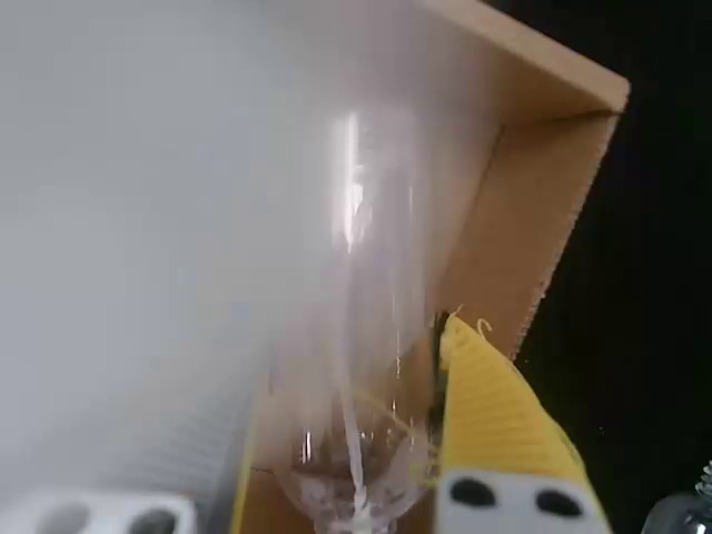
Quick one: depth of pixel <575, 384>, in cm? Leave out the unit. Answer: 19.4
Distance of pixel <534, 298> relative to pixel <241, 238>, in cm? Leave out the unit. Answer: 8.9
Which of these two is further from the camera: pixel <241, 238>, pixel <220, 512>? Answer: pixel <241, 238>
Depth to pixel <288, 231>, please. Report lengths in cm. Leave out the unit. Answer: 15.9
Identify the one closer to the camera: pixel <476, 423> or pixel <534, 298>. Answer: pixel <476, 423>
